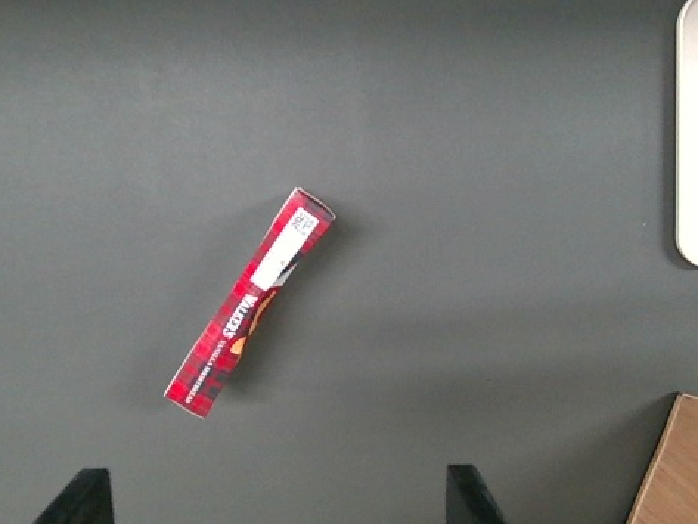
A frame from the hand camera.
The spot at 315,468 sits 589 mm from the camera.
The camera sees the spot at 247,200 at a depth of 554 mm.
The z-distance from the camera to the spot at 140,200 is 547 mm.
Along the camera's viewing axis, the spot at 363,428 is 589 mm out.
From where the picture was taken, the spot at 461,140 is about 563 mm away.
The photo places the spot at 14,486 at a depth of 569 mm.
